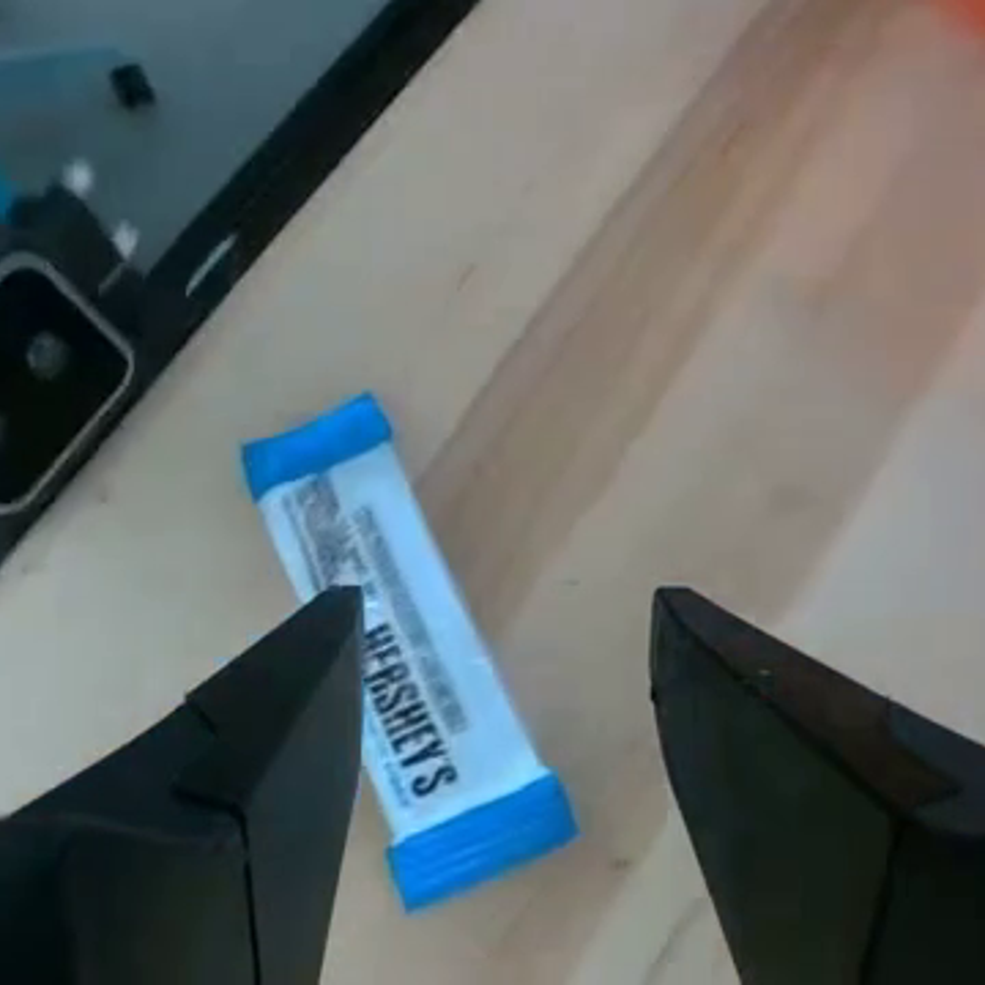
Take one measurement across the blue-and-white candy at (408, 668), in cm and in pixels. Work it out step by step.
Actual size ≈ 9.3 cm
Endpoints: (304, 421), (495, 875)
Size in pixels = √((495 - 304)² + (875 - 421)²) = 493 px
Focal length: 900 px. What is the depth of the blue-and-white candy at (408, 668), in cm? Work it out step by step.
Depth = focal length · actual size / size in pixels = 900 · 9.3 / 493 = 17.0 cm
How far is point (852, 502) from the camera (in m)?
0.175
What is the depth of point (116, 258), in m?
0.183
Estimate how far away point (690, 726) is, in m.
0.092
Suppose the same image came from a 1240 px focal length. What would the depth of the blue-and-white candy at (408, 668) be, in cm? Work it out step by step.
Depth = focal length · actual size / size in pixels = 1240 · 9.3 / 493 = 23.4 cm
